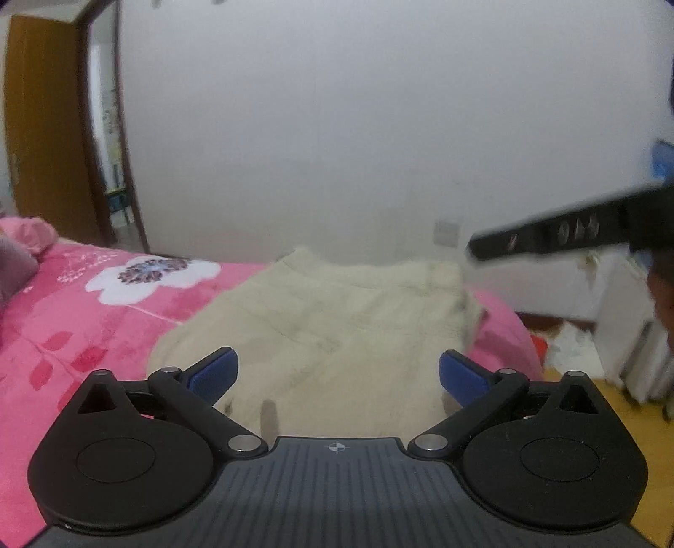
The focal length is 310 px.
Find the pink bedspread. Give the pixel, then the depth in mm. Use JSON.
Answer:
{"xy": [84, 320], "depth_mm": 333}

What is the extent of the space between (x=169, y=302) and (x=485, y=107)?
0.937 metres

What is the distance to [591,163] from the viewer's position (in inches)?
26.96

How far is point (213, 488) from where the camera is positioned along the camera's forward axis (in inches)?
1.79

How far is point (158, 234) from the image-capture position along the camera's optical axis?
5.417 ft

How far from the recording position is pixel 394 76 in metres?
0.827

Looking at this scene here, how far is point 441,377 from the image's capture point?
5.27 inches

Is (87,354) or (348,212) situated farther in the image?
(348,212)

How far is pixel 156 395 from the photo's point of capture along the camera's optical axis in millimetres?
77

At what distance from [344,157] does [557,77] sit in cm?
76.9

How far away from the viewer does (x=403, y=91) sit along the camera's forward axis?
84.0 cm

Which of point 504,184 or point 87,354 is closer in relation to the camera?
point 87,354

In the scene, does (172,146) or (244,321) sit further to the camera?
(172,146)

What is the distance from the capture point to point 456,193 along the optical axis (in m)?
0.927

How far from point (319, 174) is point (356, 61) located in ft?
1.391

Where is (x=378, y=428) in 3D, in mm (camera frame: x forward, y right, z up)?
(153, 21, -81)

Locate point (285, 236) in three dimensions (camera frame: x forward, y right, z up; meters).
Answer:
(1.266, -0.213, 0.165)

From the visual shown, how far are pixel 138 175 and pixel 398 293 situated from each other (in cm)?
186.9
